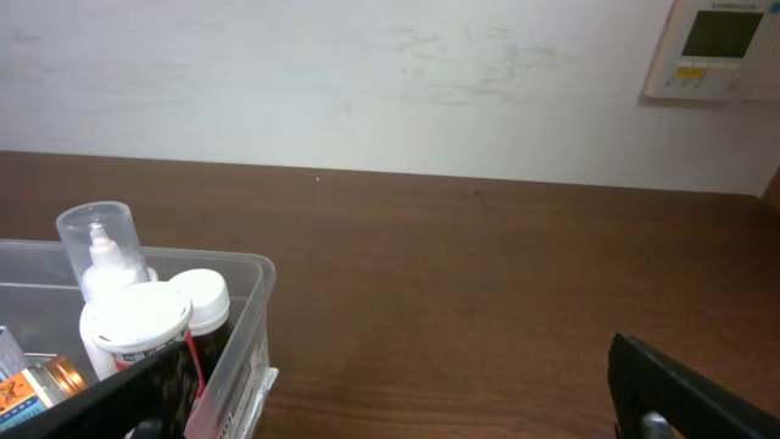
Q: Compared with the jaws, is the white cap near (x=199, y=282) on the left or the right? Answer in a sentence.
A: With the gripper as reference, the white cap near (x=199, y=282) sits to the left.
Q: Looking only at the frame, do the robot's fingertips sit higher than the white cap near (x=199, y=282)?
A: No.
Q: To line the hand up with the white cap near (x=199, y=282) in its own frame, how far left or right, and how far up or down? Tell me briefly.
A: Move the gripper 0.095 m left and 0.040 m down.
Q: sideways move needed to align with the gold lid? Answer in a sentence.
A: The left-right offset of the gold lid with respect to the end effector is 0.203 m left.
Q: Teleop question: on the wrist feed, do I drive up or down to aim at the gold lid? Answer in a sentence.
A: In the wrist camera image, pointing straight at the gold lid requires the gripper to move down.
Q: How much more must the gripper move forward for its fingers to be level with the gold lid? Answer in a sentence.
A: The remaining forward travel before the fingers are even with the gold lid is 0.108 m.
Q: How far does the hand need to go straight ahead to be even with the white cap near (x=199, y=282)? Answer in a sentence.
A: In the gripper's forward direction, the gap from the tips to the white cap near (x=199, y=282) measures 0.094 m.
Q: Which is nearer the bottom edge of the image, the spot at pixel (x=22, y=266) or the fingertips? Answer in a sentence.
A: The fingertips are closer to the bottom edge than the spot at pixel (x=22, y=266).
